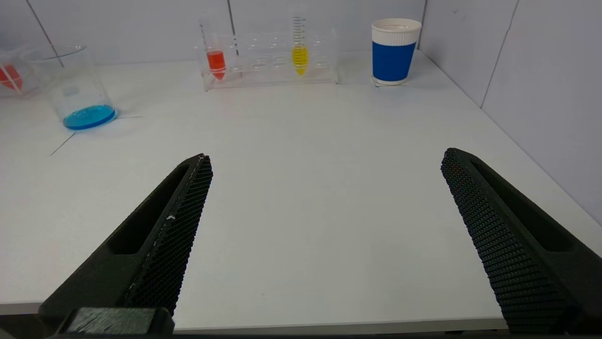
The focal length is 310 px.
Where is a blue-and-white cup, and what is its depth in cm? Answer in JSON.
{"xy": [396, 32], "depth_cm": 45.6}
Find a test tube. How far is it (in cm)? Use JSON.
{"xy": [297, 19], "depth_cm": 49.9}
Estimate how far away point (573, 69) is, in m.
0.293
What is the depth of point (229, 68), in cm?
53.3
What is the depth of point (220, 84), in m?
0.545
